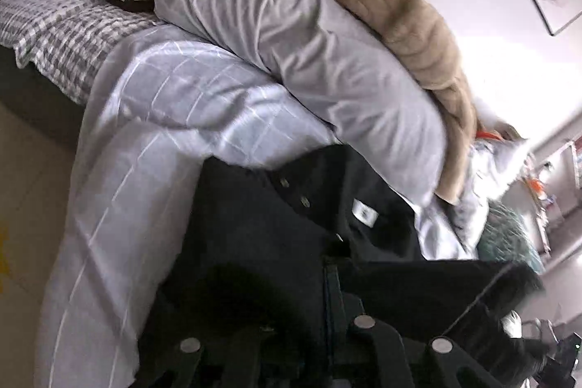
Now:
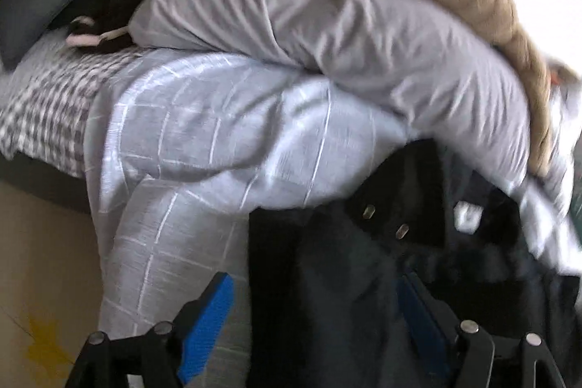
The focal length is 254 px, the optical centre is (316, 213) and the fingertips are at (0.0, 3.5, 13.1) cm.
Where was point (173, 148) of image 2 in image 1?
[164, 103]
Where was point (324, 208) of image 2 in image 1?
[255, 172]
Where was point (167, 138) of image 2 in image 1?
[162, 94]
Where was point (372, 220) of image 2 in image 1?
[287, 189]
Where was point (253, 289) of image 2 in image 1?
[194, 209]
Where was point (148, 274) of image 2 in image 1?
[126, 178]
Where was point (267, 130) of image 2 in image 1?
[231, 110]
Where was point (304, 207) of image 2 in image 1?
[242, 166]
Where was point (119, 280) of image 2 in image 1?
[103, 178]
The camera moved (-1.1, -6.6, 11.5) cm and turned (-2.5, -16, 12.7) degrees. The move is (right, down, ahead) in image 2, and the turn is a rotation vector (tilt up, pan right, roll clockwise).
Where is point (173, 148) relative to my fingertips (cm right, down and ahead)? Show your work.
Same point in image 1: (164, 103)
Lens distortion: too large to triangulate
Depth ≈ 25.2 cm
Right of the camera ≈ -16.4 cm
Down from the camera ≈ -7.5 cm
Offset = (right, down, depth) - fingertips = (-16.4, -7.5, 25.2) - (0.0, 3.5, 13.1) = (-16.4, -11.0, 12.1) cm
If I closed now, would that point be between the fingertips? no
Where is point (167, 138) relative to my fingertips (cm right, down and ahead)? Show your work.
Same point in image 1: (162, 94)
Lens distortion: too large to triangulate
Depth ≈ 25.1 cm
Right of the camera ≈ -17.5 cm
Down from the camera ≈ -8.9 cm
Offset = (right, down, depth) - fingertips = (-17.5, -8.9, 25.1) - (0.0, 3.5, 13.1) = (-17.5, -12.4, 12.0) cm
If I closed now, would that point be between the fingertips? no
